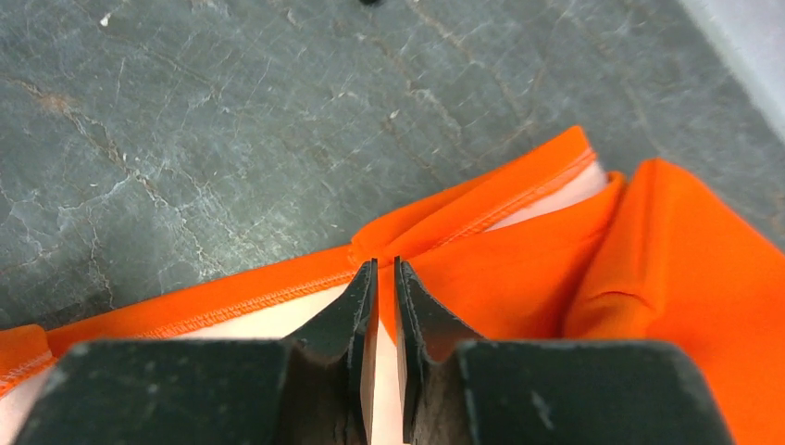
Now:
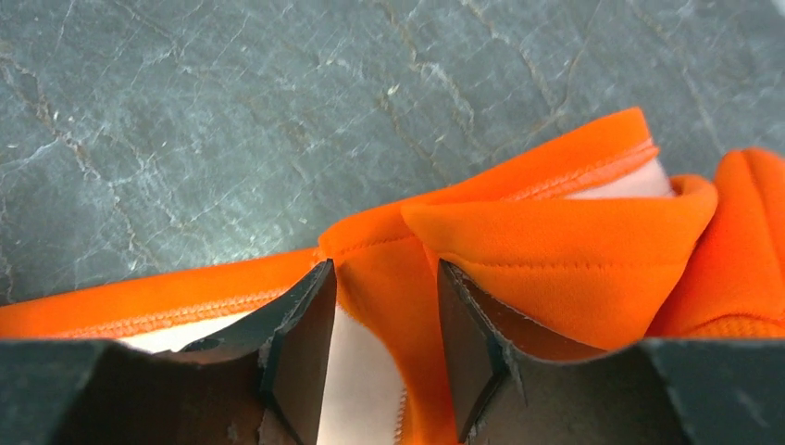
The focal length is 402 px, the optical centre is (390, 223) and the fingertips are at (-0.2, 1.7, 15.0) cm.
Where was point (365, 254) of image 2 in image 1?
[387, 248]
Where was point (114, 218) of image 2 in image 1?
[184, 236]
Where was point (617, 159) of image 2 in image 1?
[562, 172]
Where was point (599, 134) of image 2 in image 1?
[550, 153]
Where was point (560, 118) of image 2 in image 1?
[528, 126]
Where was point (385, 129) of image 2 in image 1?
[391, 146]
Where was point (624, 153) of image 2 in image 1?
[567, 166]
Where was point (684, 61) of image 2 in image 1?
[623, 72]
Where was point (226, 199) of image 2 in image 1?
[271, 214]
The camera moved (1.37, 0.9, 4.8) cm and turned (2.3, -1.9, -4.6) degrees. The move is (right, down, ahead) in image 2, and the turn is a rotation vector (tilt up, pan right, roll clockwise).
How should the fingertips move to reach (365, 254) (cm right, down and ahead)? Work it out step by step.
Match in image 1: (387, 248)
Lens distortion: small
Corrected for the turn = (387, 248) rotated by (-2.3, 1.9, 4.6) degrees = (398, 264)
Disparity in x = 398 - 365 = 33 px
Pixels from centre = 398 - 390 = 8 px
Depth = (focal length * move right - pixels from centre * move ahead) / disparity = (402 * 1.37 - 8 * 4.8) / 33 = (550.74 - 38.4) / 33 = 512.34 / 33 = 15.5 cm
Right of the camera = (x - centre x) * depth / focal length = (365 - 390) * 15.5 / 402 = -1.0 cm
Down from the camera = (y - centre y) * depth / focal length = (254 - 223) * 15.5 / 402 = 1.2 cm
From the fingertips = (right, down, depth) - fingertips = (-1.0, 1.2, 15.5) - (-0.2, 1.7, 15.0) = (-0.8, -0.5, 0.5) cm
If I closed now, would that point be between the fingertips? maybe
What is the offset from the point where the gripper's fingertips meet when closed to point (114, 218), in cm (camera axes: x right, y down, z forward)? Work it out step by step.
Match in image 1: (184, 236)
Lens distortion: small
Corrected for the turn = (184, 236) rotated by (-2.3, 1.9, 4.6) degrees = (199, 236)
Disparity in x = 199 - 114 = 85 px
Pixels from centre = 199 - 390 = -191 px
Depth = (focal length * move right - pixels from centre * move ahead) / disparity = (402 * 1.37 - (-191) * 4.8) / 85 = (550.74 - (-916.8)) / 85 = 1467.54 / 85 = 17.3 cm
Right of the camera = (x - centre x) * depth / focal length = (114 - 390) * 17.3 / 402 = -11.9 cm
Down from the camera = (y - centre y) * depth / focal length = (218 - 223) * 17.3 / 402 = -0.2 cm
From the fingertips = (right, down, depth) - fingertips = (-11.9, -0.2, 17.3) - (-0.2, 1.7, 15.0) = (-11.7, -1.9, 2.3) cm
If I closed now, would that point be between the fingertips? no
